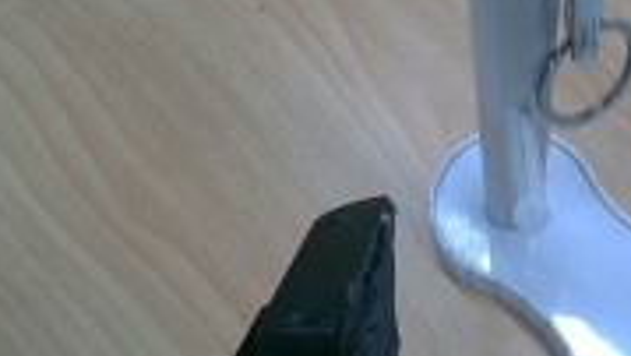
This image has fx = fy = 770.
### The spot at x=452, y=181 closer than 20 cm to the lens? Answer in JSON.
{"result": false}

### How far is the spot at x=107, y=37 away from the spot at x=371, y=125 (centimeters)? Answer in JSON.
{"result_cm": 12}

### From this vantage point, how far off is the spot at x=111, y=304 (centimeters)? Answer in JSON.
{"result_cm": 29}

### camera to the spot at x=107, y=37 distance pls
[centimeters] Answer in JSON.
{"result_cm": 34}

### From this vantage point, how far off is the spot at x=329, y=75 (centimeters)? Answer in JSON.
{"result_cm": 31}

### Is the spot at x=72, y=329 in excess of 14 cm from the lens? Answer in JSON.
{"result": true}

